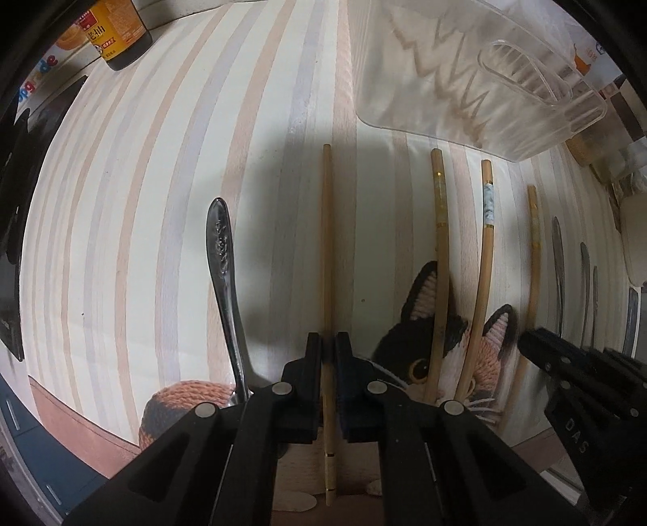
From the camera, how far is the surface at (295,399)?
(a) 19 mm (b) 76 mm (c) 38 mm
b

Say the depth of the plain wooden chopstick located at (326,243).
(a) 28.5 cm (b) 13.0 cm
b

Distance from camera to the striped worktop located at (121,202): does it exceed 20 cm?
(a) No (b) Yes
a

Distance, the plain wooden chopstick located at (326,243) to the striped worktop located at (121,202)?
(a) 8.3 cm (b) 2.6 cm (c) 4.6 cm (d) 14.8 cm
d

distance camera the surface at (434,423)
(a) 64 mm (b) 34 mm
a

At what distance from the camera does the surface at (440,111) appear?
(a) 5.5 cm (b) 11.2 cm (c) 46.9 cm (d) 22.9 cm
b

